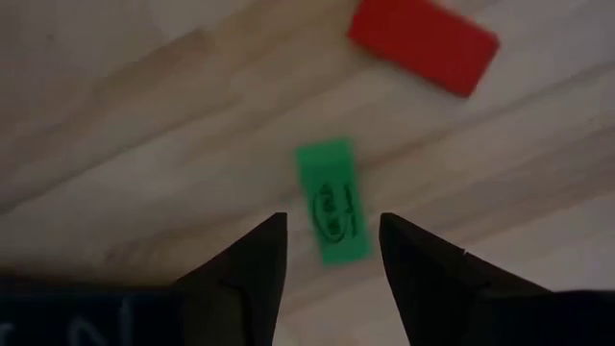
1. Which way in the image, up or down, should the robot move the green eraser at <333, 201> to put it at the red eraser at <423, 43>?
Up.
2. left or right: which way should the red eraser at <423, 43> move to be centred horizontally in the shot?
Left.
3. is a 0.9 cm opening between the fingers wide enough for the green eraser at <333, 201>? Yes or no?
No.
